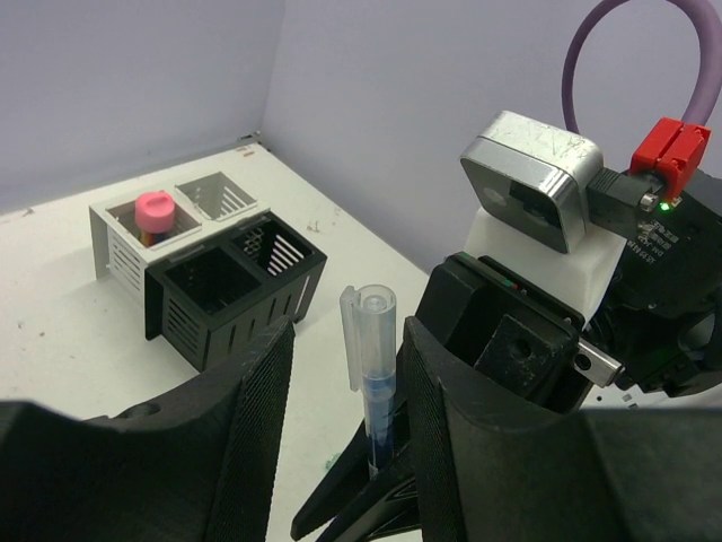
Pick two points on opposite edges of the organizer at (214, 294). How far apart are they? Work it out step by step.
Physical size ≈ 23.5 cm
Edge pixels: (146, 333), (315, 248)
Size in pixels = √((315 − 146)² + (333 − 248)²) = 189 px
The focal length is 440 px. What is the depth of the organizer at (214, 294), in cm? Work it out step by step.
Depth = focal length × physical size ÷ size in pixels = 440 × 23.5 ÷ 189 = 54.7 cm
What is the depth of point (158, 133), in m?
0.778
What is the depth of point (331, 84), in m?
0.839
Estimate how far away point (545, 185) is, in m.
0.132
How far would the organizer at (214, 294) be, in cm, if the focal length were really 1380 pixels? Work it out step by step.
Depth = focal length × physical size ÷ size in pixels = 1380 × 23.5 ÷ 189 = 171.6 cm
